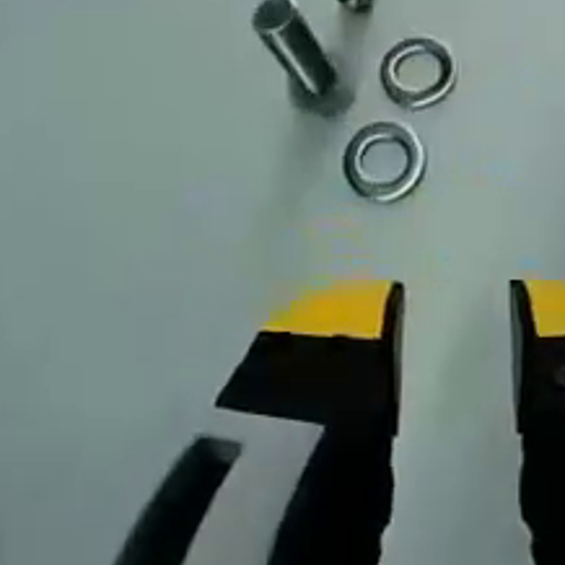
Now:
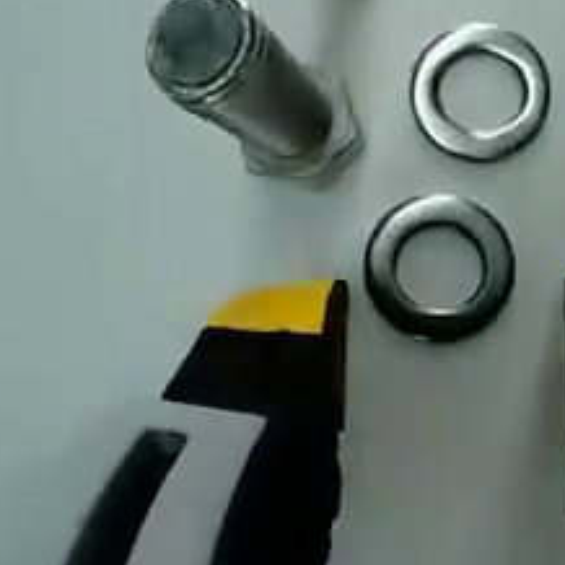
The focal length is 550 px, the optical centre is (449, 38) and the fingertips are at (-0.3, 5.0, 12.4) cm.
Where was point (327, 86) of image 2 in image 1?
[335, 64]
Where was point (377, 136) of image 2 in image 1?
[358, 89]
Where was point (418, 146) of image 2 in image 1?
[380, 96]
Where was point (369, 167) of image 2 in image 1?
[352, 107]
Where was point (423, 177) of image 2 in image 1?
[382, 114]
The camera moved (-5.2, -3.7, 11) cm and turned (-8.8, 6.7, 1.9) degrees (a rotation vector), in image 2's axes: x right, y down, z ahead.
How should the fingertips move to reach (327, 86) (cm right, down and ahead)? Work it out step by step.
Same point in image 1: (335, 64)
Lens distortion: small
Without the rotation = (335, 64) rotated by (8.8, -6.7, -1.9) degrees = (265, -16)
Shift in y = -16 - 86 = -102 px
Pixels from centre = -16 - 38 = -54 px
Depth = (focal length * move down - pixels from centre * move ahead) / shift = (550 * (-3.7) - (-54) * 11) / (-102) = (-2035 - (-594)) / (-102) = -1441 / (-102) = 14.1 cm
Right of the camera = (x - centre x) * depth / focal length = (327 - 449) * 14.1 / 550 = -3.1 cm
Down from the camera = (y - centre y) * depth / focal length = (86 - 38) * 14.1 / 550 = 1.2 cm
Offset = (right, down, depth) - fingertips = (-3.1, 1.2, 14.1) - (-0.3, 5.0, 12.4) = (-2.8, -3.8, 1.7) cm
Between the fingers? no
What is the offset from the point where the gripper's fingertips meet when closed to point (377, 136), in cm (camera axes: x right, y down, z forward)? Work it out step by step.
Same point in image 1: (358, 89)
Lens distortion: small
Without the rotation = (358, 89) rotated by (8.8, -6.7, -1.9) degrees = (291, 9)
Shift in y = 9 - 136 = -127 px
Pixels from centre = 9 - 38 = -29 px
Depth = (focal length * move down - pixels from centre * move ahead) / shift = (550 * (-3.7) - (-29) * 11) / (-127) = (-2035 - (-319)) / (-127) = -1716 / (-127) = 13.5 cm
Right of the camera = (x - centre x) * depth / focal length = (377 - 449) * 13.5 / 550 = -1.8 cm
Down from the camera = (y - centre y) * depth / focal length = (136 - 38) * 13.5 / 550 = 2.4 cm
Offset = (right, down, depth) - fingertips = (-1.8, 2.4, 13.5) - (-0.3, 5.0, 12.4) = (-1.5, -2.6, 1.1) cm
Between the fingers? no
